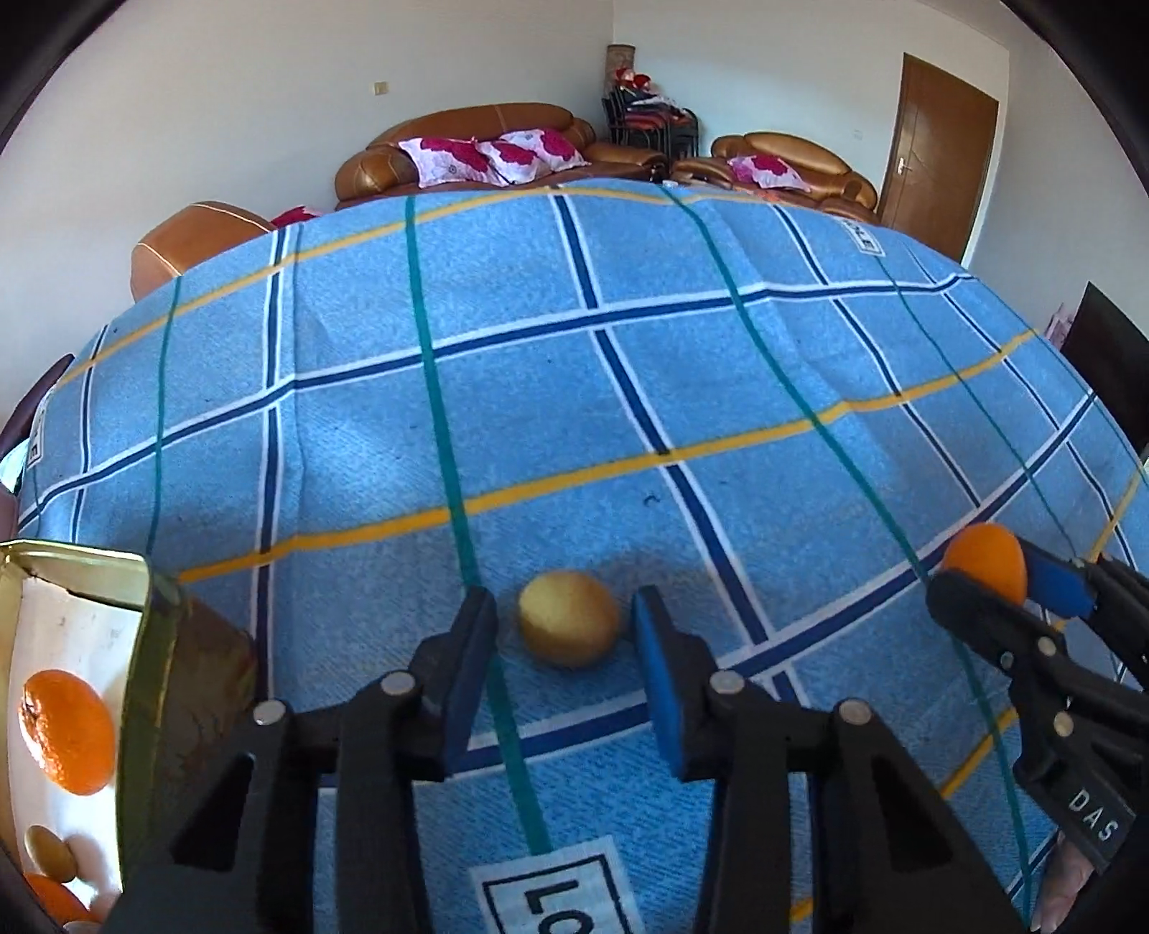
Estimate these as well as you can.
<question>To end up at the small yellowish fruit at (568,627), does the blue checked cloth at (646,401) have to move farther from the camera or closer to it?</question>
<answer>Closer.</answer>
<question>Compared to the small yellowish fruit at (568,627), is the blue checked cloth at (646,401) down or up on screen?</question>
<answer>Up.</answer>
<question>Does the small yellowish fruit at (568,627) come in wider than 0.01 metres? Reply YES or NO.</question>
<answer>YES.</answer>
